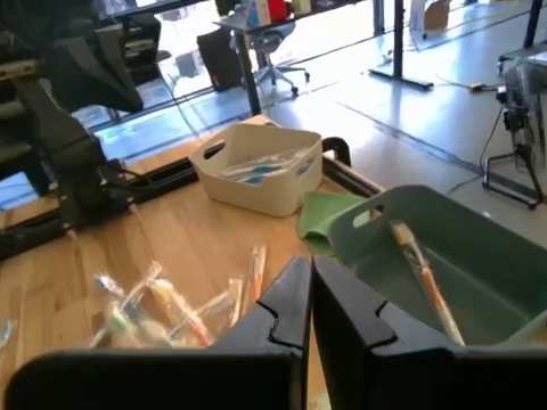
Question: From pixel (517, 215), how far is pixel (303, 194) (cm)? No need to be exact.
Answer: 151 cm

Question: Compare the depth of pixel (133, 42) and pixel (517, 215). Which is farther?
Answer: pixel (517, 215)

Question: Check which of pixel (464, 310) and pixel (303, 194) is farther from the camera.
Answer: pixel (303, 194)

